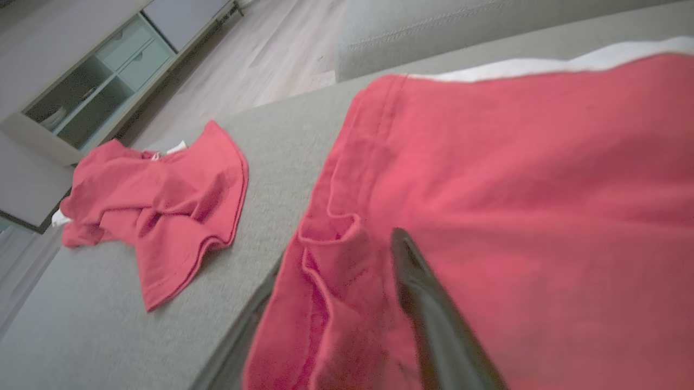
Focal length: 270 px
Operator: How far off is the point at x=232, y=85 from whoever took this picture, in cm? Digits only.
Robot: 154.9
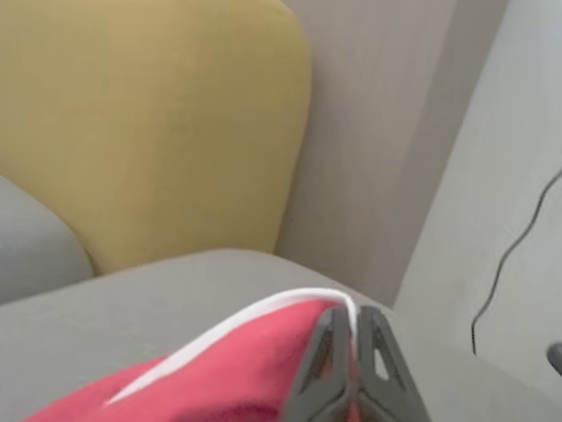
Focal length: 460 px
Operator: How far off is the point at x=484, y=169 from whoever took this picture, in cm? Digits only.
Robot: 89.3
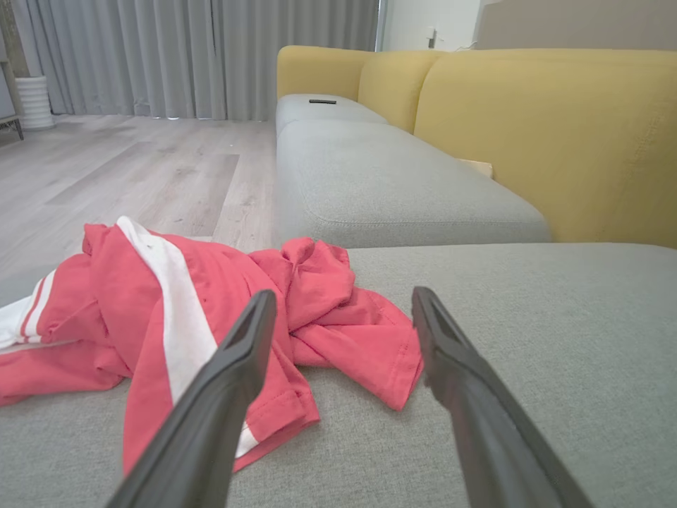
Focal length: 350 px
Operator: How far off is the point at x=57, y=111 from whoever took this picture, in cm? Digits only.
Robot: 312.2
